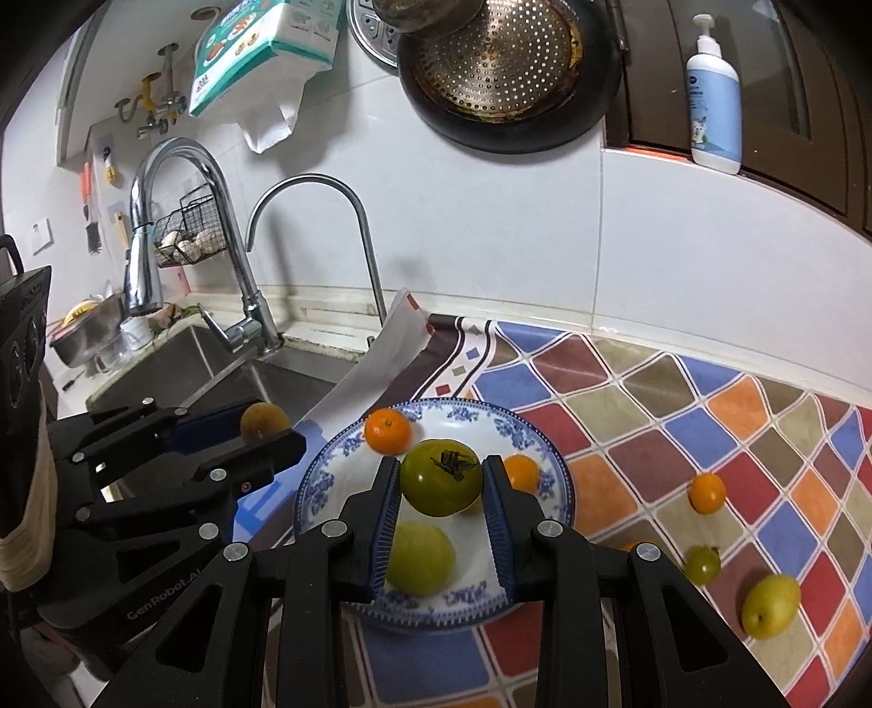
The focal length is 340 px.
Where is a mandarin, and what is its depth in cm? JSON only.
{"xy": [388, 432], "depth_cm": 27.8}
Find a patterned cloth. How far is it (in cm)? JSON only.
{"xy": [682, 392], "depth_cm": 30.1}
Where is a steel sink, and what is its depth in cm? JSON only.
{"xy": [229, 376], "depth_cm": 48.6}
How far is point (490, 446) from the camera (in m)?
0.287
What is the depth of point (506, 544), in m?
0.077
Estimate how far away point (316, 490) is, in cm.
25.6
